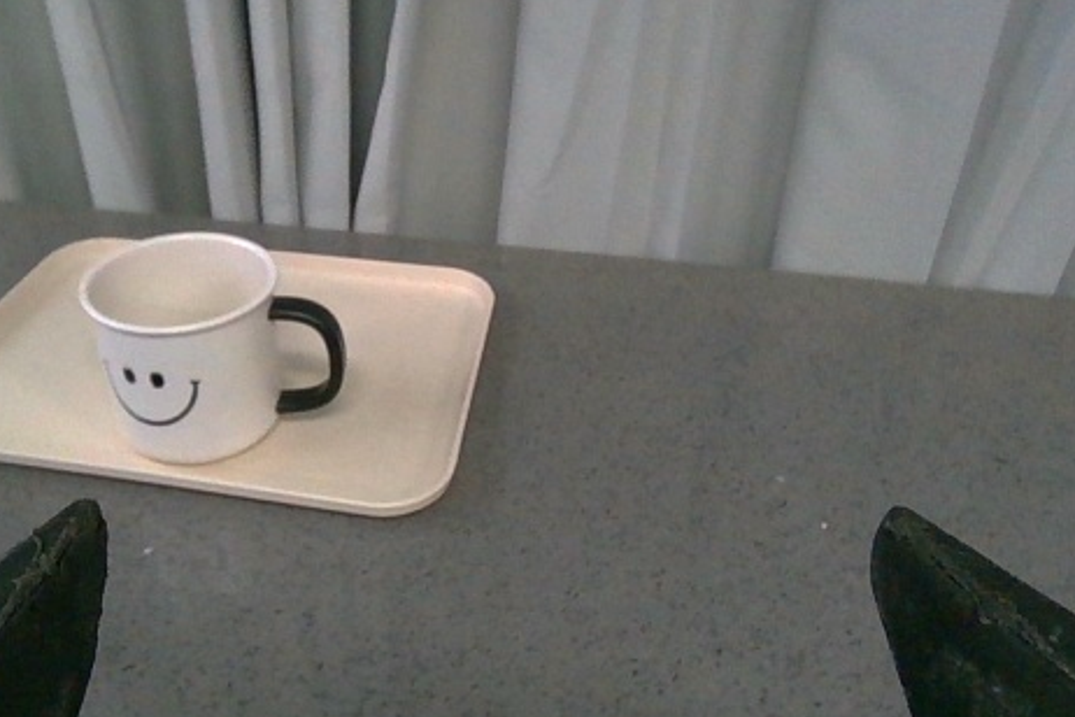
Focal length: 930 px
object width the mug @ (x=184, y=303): 11 centimetres
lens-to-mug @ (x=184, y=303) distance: 49 centimetres
